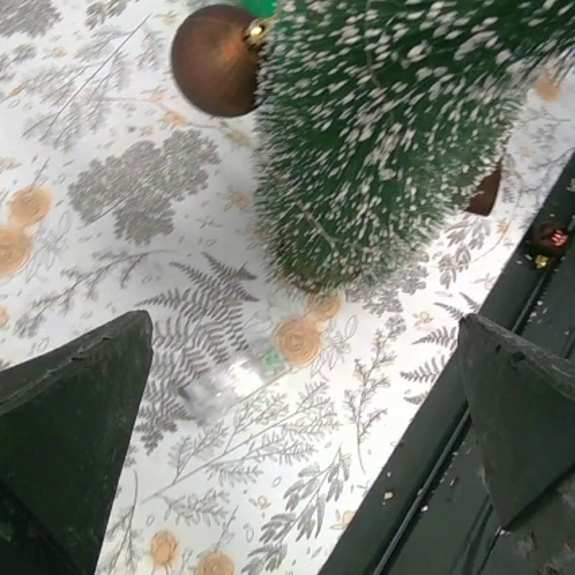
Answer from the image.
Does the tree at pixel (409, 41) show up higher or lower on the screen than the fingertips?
higher
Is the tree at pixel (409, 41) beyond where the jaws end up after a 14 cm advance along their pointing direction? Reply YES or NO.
NO
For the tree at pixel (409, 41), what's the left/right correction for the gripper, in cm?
right: 3 cm
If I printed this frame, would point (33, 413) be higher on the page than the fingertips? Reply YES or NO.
NO
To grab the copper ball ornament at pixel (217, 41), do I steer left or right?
left
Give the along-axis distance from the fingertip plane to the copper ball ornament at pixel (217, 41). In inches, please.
about 5 in
